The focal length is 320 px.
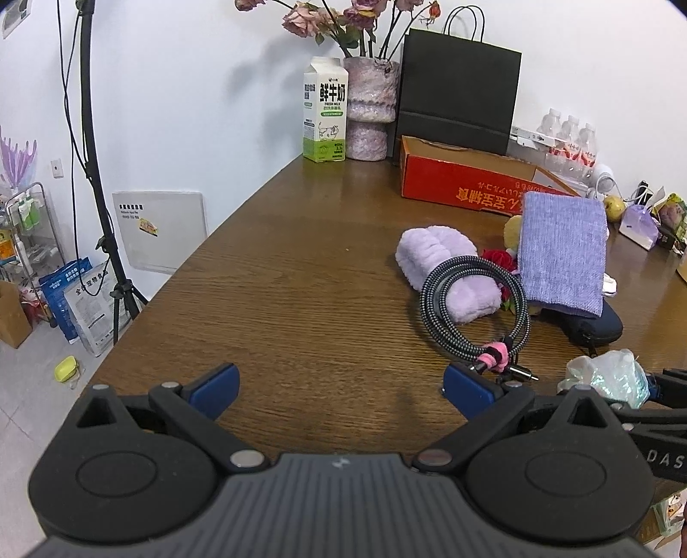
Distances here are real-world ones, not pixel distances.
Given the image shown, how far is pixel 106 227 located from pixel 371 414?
2.349 feet

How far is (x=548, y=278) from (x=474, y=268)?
0.075m

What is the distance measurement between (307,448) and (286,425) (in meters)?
0.019

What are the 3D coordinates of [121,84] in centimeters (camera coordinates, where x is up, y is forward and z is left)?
(65.8, 69.9, 71.9)

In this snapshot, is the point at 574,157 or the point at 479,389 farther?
the point at 574,157

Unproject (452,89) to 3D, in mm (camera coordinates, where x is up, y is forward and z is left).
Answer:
(413, 551, -231)

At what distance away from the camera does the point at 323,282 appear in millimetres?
284

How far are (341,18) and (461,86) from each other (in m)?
0.284

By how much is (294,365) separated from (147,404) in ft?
0.417

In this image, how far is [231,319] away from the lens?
237 millimetres

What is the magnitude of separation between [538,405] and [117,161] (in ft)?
4.125

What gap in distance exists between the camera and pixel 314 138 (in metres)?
0.608

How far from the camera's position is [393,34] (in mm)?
579

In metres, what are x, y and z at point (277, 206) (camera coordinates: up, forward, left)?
(0.109, 0.425, 0.089)

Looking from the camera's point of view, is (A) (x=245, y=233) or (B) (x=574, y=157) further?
(B) (x=574, y=157)

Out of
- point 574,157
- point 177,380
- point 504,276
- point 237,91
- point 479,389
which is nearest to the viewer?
point 479,389

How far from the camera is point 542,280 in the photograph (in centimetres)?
24.1

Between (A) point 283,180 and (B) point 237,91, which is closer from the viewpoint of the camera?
(A) point 283,180

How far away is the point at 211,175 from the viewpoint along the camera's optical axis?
86.3cm

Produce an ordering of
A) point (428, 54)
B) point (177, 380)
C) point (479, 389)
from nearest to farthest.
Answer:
point (479, 389) < point (177, 380) < point (428, 54)

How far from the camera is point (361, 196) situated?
473 mm

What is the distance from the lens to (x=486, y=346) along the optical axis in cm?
20.1

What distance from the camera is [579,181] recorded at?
2.060 ft
